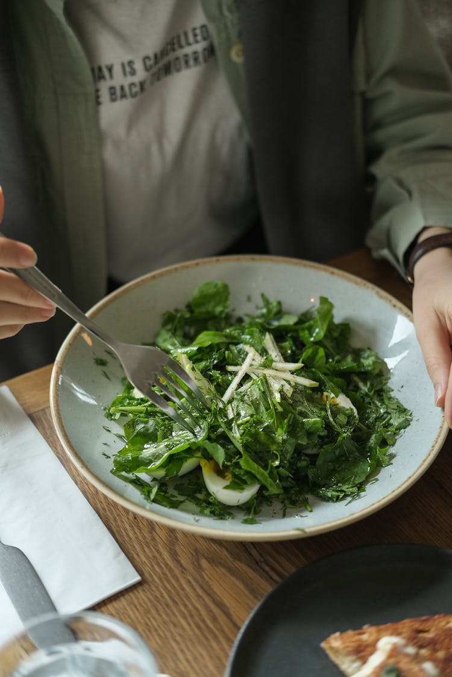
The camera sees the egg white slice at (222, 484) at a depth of 593 mm.
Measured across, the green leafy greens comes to 195 mm.
